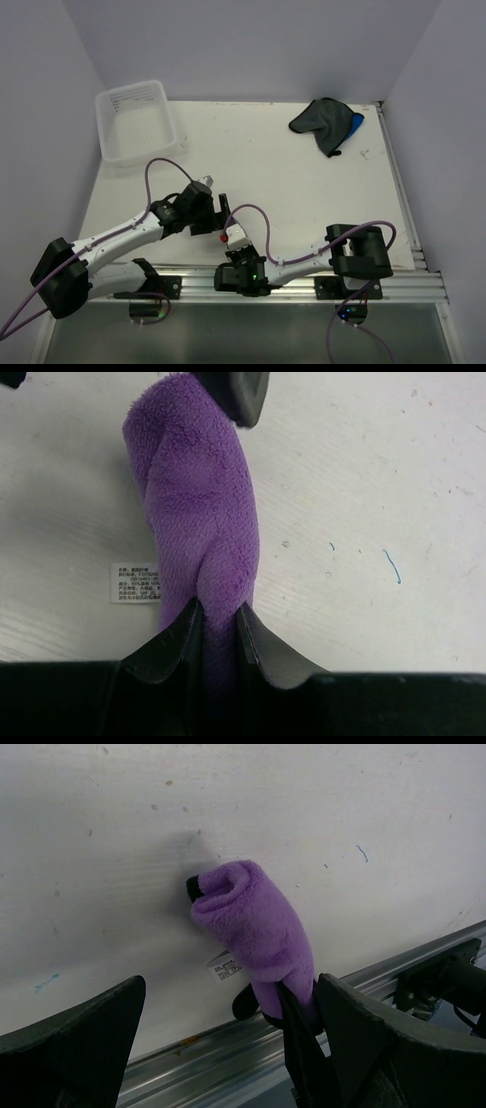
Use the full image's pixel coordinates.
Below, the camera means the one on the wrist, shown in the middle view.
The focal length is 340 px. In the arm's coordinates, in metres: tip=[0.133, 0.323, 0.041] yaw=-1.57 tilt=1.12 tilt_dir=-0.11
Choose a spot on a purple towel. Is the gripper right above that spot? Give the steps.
Purple towel: pixel (194, 519)
Where the gripper would land: (219, 607)
Error right in the image: about -0.015 m
Error up in the image: about 0.031 m
Image right, in the arm's axes = (cos(yaw), sin(yaw)) = (cos(-1.57), sin(-1.57)) = (0.001, -1.000)
Image up, in the arm's axes = (-sin(yaw), cos(yaw)) = (1.000, 0.001)
Move = error right * image right + error up * image up = -0.015 * (0.001, -1.000) + 0.031 * (1.000, 0.001) = (0.031, 0.015) m
New position = tip + move = (0.133, 0.323) + (0.031, 0.015) = (0.164, 0.338) m
Length of the move = sqrt(0.031^2 + 0.015^2) = 0.034 m
Lined up (within 0.02 m)? 0.034 >= 0.02, so no
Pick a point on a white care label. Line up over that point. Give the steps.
White care label: pixel (134, 583)
Where the gripper would land: (219, 607)
Error right in the image: about -0.038 m
Error up in the image: about 0.015 m
Image right, in the arm's axes = (cos(yaw), sin(yaw)) = (cos(-1.57), sin(-1.57)) = (0.001, -1.000)
Image up, in the arm's axes = (-sin(yaw), cos(yaw)) = (1.000, 0.001)
Move = error right * image right + error up * image up = -0.038 * (0.001, -1.000) + 0.015 * (1.000, 0.001) = (0.015, 0.038) m
New position = tip + move = (0.133, 0.323) + (0.015, 0.038) = (0.148, 0.361) m
Length of the move = sqrt(0.015^2 + 0.038^2) = 0.041 m
Lined up already (within 0.02 m)? 0.041 >= 0.02, so no
